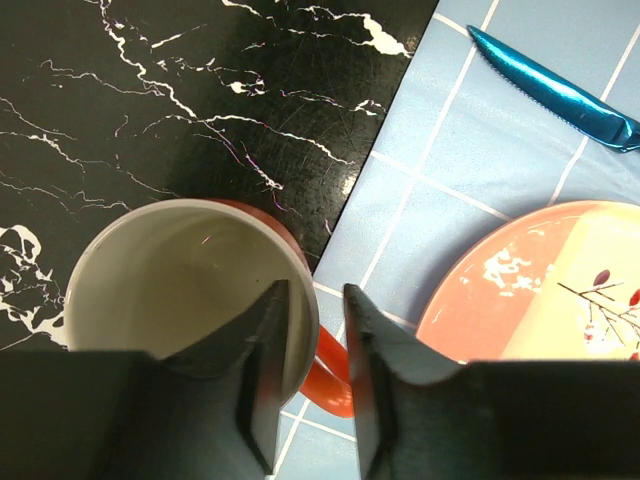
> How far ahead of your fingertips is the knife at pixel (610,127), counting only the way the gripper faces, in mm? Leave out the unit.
117
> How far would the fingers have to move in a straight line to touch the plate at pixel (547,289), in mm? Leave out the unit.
160
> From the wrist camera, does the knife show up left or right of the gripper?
right
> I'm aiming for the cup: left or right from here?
left
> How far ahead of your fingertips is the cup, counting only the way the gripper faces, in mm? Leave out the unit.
31
